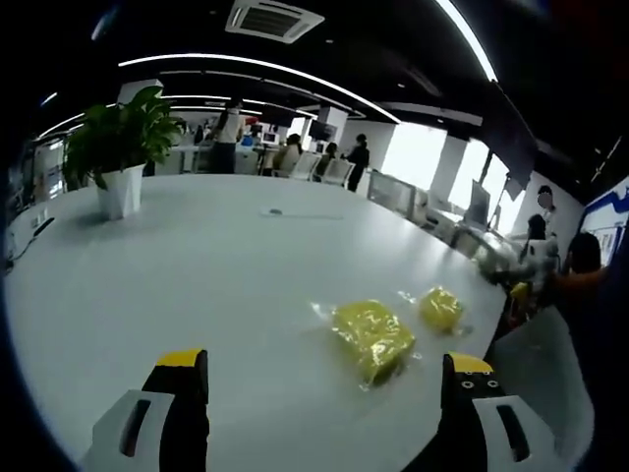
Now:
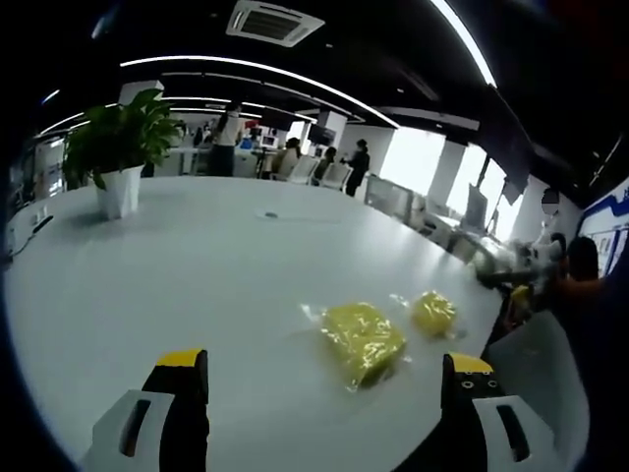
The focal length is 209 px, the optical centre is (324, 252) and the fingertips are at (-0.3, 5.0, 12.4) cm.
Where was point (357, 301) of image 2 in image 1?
[366, 298]
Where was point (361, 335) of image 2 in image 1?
[372, 333]
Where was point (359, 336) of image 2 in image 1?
[370, 333]
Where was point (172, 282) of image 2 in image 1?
[177, 282]
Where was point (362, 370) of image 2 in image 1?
[374, 368]
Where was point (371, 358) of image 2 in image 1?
[382, 356]
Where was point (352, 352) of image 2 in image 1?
[363, 350]
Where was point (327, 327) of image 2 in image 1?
[338, 326]
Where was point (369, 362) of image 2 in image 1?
[380, 360]
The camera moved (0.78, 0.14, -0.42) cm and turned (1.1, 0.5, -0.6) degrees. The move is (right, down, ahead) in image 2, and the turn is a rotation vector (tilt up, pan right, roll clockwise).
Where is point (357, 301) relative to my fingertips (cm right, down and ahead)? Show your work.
Match in image 1: (366, 298)
Lens distortion: small
Corrected for the turn = (366, 298) rotated by (-1.1, -0.5, 0.6) degrees = (364, 303)
Shift in x = 364 - 357 = 7 px, too small to triangulate
Estimated depth ≈ 32.4 cm
Right of the camera = (x - centre x) * depth / focal length = (357 - 324) * 32.4 / 209 = 5.1 cm
Down from the camera = (y - centre y) * depth / focal length = (301 - 252) * 32.4 / 209 = 7.6 cm
From the fingertips = (right, down, depth) - fingertips = (5.1, 7.6, 32.4) - (-0.3, 5.0, 12.4) = (5.4, 2.6, 20.0) cm
Between the fingers? no
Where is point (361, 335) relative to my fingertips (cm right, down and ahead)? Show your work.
Match in image 1: (372, 333)
Lens distortion: small
Corrected for the turn = (372, 333) rotated by (-1.1, -0.5, 0.6) degrees = (370, 338)
Shift in x = 370 - 361 = 9 px, too small to triangulate
Estimated depth ≈ 21.7 cm
Right of the camera ≈ 4.0 cm
Down from the camera ≈ 9.2 cm
From the fingertips = (right, down, depth) - fingertips = (4.0, 9.2, 21.7) - (-0.3, 5.0, 12.4) = (4.3, 4.2, 9.3) cm
Between the fingers? no
